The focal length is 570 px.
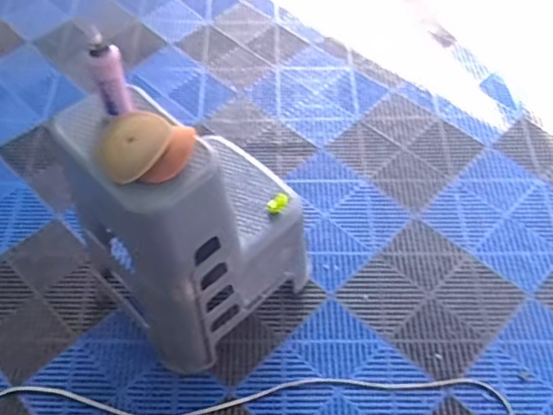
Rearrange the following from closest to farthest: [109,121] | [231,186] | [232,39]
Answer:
1. [109,121]
2. [231,186]
3. [232,39]

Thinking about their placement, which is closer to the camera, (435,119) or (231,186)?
(231,186)

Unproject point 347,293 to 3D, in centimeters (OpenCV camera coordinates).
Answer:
(20.0, 24.5, 159.8)

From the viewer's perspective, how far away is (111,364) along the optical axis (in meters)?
1.458

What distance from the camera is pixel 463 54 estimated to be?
2.148m

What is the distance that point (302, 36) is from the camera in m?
2.263

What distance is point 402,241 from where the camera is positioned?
5.618 ft

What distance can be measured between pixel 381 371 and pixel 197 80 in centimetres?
124.8

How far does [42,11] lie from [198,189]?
1.627m

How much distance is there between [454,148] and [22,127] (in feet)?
4.837

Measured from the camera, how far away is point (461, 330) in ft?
5.062

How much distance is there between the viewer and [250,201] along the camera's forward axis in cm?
138.7

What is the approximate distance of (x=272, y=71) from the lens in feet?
7.020

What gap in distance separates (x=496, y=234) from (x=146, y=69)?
135.1 centimetres

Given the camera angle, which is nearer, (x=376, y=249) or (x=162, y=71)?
(x=376, y=249)

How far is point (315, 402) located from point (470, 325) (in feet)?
1.597

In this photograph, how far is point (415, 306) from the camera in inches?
62.37

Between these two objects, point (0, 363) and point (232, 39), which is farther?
point (232, 39)

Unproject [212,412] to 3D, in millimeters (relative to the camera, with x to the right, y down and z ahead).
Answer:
(-157, 508, 1364)

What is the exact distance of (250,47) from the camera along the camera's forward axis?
222.8 centimetres

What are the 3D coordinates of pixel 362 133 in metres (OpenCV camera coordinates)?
(0.291, -0.250, 1.952)

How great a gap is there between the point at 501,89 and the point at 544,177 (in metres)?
0.358

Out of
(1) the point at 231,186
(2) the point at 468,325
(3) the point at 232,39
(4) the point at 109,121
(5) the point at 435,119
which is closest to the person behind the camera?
(4) the point at 109,121
